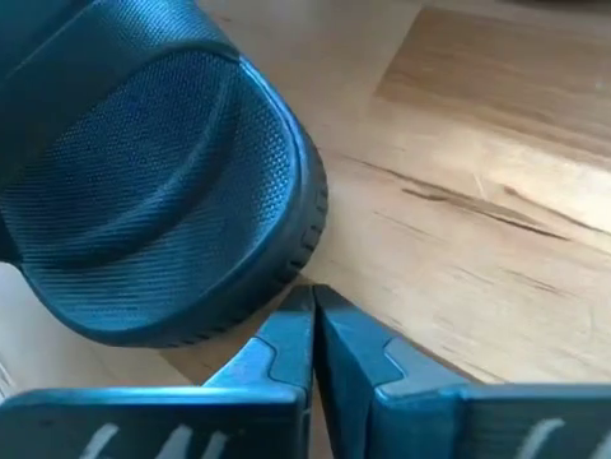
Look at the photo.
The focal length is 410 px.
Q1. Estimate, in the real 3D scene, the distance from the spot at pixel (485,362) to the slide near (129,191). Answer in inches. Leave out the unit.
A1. 3.8

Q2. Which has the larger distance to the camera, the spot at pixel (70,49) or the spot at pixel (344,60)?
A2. spot at pixel (344,60)

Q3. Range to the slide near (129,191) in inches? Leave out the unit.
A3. 4.2

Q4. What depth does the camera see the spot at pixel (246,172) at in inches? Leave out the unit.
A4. 4.1

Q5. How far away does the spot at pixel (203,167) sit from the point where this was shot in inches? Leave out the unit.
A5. 4.1

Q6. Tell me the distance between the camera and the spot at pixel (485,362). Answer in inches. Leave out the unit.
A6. 3.8

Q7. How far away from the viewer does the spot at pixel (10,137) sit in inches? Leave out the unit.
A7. 3.4

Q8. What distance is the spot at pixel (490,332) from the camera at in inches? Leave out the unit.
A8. 3.9

